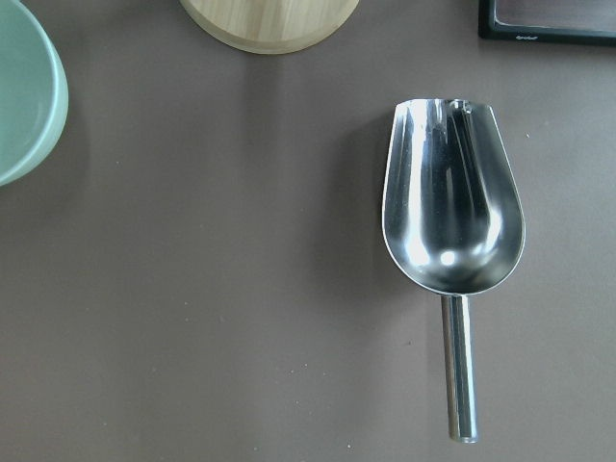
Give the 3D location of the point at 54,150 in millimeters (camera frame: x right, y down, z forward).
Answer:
(-186, -58, 325)

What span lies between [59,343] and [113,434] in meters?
0.08

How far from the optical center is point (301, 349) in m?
0.33

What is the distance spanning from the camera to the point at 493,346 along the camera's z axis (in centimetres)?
34.0

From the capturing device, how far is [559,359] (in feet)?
1.12

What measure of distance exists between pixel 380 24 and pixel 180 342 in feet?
0.92

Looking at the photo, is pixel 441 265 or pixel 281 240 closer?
pixel 441 265

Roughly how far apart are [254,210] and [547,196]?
22.5 cm

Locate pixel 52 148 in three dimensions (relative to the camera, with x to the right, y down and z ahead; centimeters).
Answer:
(-16.9, -5.3, 29.3)

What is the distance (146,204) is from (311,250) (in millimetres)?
126

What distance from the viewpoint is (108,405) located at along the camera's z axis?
32.7 cm

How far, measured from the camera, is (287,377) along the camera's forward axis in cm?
33.3

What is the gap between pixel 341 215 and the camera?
335 millimetres

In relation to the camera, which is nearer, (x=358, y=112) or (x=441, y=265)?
(x=441, y=265)

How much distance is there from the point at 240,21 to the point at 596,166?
0.29 meters

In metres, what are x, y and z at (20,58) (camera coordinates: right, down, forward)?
(-0.199, -0.118, 0.306)

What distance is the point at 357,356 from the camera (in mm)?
336

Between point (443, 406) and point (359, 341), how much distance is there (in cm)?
8.2

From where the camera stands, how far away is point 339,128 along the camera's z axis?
335mm

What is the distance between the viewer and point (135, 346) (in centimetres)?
32.8

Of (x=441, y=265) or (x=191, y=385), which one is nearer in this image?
(x=441, y=265)
